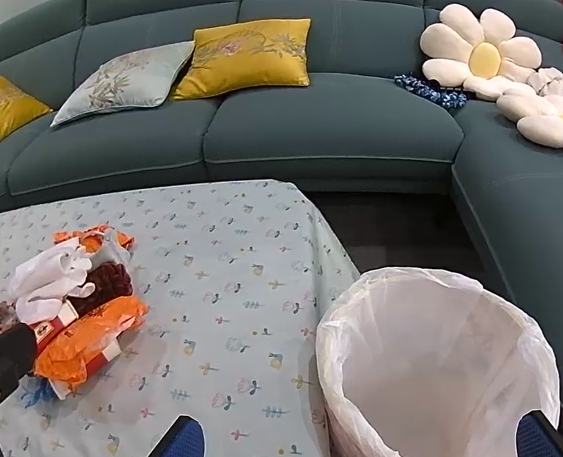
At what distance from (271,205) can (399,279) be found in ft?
0.803

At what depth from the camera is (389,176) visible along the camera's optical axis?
3.383 feet

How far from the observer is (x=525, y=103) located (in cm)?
92.7

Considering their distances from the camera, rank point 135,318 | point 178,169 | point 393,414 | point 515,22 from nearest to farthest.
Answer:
point 135,318 < point 393,414 < point 178,169 < point 515,22

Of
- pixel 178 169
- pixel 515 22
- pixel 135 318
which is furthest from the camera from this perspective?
pixel 515 22

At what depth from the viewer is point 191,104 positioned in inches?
44.05

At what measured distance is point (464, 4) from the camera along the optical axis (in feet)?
4.181

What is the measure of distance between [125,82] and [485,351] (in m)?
1.206

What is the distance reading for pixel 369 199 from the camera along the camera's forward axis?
4.444ft

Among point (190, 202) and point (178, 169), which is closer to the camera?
point (190, 202)

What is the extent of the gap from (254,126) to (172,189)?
0.416 metres

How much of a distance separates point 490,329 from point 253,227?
343 mm

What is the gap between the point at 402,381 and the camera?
19.13 inches

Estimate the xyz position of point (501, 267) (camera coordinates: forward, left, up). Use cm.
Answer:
(65.9, -42.0, -6.2)

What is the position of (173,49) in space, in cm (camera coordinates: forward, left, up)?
(125.8, 40.8, 65.3)

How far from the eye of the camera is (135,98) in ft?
3.605

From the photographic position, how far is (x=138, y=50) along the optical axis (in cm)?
125.6

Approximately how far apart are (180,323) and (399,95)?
0.968 m

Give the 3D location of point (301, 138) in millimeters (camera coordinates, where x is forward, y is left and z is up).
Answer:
(988, -44, 235)

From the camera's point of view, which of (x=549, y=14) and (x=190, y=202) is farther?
(x=549, y=14)

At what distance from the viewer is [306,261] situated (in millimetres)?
487

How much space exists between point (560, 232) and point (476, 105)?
662 millimetres

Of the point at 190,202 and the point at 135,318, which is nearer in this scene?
the point at 135,318
